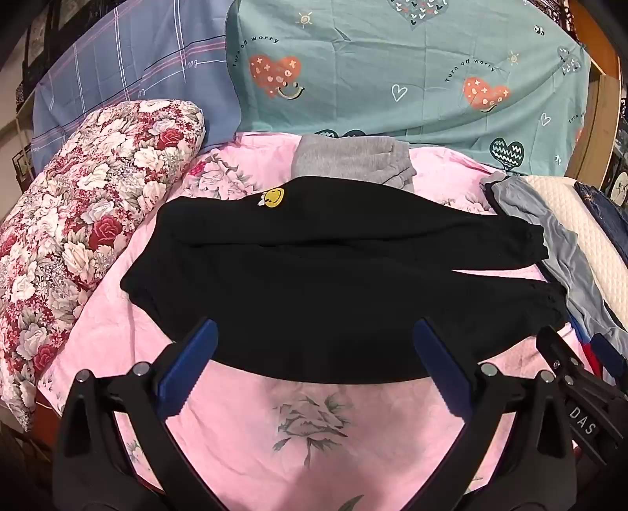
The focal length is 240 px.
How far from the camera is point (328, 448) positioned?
176 millimetres

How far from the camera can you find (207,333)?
9.9 cm

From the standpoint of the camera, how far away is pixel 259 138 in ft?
1.963

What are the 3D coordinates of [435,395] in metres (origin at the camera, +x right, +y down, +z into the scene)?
(0.138, 0.163, 0.213)

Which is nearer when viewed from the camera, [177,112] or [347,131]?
[177,112]

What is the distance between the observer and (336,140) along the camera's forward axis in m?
0.460

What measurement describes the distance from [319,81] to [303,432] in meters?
0.709

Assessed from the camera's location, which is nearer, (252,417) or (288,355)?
(252,417)

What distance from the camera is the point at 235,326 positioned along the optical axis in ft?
0.902

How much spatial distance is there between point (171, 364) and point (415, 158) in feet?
2.036

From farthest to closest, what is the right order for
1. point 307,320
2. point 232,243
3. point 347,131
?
point 347,131, point 232,243, point 307,320

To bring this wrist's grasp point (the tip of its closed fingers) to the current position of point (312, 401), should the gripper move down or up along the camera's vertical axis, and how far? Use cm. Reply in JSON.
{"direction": "down", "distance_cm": 12.2}

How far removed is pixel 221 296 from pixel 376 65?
627 millimetres

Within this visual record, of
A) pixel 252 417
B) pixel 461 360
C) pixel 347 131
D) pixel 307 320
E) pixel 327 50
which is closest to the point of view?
pixel 461 360

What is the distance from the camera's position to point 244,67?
1.711 feet

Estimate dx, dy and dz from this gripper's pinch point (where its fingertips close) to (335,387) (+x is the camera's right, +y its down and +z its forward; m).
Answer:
(0.024, 0.112, 0.099)

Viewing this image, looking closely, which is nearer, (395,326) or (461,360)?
(461,360)

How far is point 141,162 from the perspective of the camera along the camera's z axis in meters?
0.404

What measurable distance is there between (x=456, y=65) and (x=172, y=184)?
31.58 inches

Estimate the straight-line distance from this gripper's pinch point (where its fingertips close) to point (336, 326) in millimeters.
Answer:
160

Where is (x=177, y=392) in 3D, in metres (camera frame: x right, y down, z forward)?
(-0.050, 0.053, 0.068)

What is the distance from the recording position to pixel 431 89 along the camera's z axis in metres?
0.479

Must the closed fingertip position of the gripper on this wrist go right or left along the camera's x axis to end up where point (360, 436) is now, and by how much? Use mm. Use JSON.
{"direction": "right", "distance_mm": 47}

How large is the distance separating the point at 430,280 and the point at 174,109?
0.687m

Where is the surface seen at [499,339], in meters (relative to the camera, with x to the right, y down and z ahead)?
(0.264, 0.125, 0.250)

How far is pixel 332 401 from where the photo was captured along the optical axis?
8.55 inches

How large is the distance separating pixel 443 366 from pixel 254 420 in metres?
0.205
